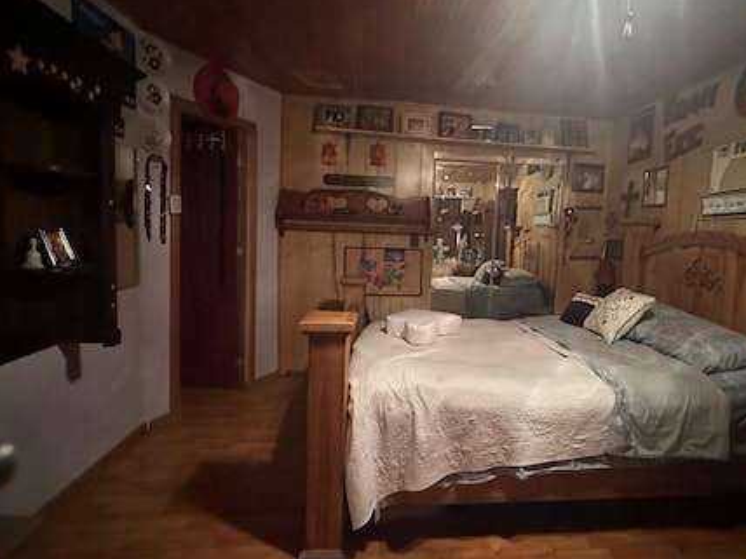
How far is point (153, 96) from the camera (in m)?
2.400
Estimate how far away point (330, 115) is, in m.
3.473
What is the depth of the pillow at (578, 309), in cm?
288.3
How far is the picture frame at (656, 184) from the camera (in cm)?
314.1
